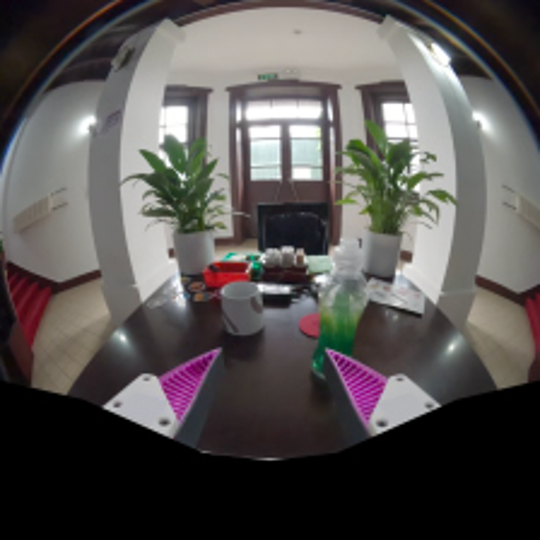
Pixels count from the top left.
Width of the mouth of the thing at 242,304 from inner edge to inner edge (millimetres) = 78
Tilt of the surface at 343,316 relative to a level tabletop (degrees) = 87
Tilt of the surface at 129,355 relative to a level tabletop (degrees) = 0
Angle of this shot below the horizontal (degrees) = 23
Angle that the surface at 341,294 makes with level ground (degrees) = 68
